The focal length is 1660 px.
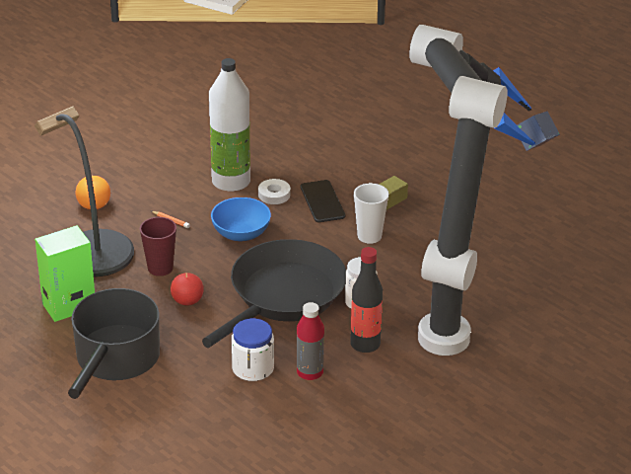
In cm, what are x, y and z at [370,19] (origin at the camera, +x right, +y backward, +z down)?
(14.3, -433.2, -56.6)

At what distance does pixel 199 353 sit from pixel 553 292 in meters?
0.75

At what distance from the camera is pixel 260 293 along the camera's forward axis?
3.45 meters

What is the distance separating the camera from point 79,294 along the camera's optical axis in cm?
336.7

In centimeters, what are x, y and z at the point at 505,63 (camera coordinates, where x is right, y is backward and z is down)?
(47.8, -418.6, -43.6)

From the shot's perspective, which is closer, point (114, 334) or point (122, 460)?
point (122, 460)

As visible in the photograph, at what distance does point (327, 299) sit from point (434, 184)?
48.4cm

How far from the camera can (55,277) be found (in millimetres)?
3311

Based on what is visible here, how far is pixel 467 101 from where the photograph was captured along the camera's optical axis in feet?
10.07

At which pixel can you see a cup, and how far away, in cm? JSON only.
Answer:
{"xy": [159, 244], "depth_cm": 343.2}

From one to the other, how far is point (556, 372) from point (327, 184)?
29.97 inches

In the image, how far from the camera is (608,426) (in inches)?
124.09

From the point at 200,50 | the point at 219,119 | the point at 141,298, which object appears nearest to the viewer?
the point at 141,298

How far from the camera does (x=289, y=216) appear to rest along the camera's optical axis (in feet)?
12.03

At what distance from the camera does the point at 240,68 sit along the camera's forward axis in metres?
4.15

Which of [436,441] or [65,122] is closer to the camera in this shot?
[436,441]

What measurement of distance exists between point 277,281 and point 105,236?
396 mm

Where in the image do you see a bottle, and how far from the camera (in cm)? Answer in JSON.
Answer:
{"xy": [367, 305], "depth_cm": 323.6}

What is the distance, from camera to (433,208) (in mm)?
3695
